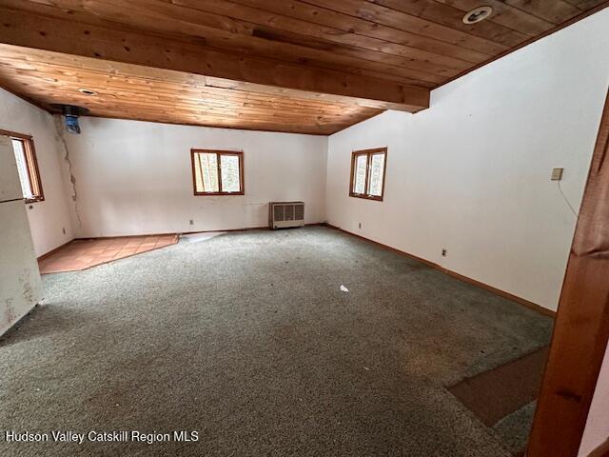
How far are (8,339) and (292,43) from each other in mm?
3378

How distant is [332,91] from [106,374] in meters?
3.24

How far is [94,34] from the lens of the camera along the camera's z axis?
201cm

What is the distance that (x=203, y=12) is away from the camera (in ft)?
6.00

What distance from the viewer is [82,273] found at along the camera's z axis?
10.1 ft

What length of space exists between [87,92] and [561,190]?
5.54 meters

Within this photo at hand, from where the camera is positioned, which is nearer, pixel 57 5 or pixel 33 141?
pixel 57 5

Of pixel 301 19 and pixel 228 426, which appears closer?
pixel 228 426

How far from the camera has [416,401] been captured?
4.52 ft

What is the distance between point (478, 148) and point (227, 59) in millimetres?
2926

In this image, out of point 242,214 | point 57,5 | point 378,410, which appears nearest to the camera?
point 378,410

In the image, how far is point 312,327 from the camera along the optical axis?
2.07 m

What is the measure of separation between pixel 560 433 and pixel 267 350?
1.51 metres

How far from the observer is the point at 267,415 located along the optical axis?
128 centimetres

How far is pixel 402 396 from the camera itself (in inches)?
55.4

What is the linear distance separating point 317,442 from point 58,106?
18.4ft

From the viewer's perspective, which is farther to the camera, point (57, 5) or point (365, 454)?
point (57, 5)

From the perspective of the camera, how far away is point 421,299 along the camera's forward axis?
2.55m

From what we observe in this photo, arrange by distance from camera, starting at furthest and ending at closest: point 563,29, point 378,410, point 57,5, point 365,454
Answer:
point 563,29 > point 57,5 > point 378,410 > point 365,454

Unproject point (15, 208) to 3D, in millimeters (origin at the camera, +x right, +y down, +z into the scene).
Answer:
(-2455, -174, 2045)

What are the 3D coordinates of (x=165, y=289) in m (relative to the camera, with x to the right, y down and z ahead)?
(-1.56, 0.69, 2.69)

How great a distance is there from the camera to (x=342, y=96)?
2.89 meters

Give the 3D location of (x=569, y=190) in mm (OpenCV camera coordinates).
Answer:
(2330, -330, 2115)
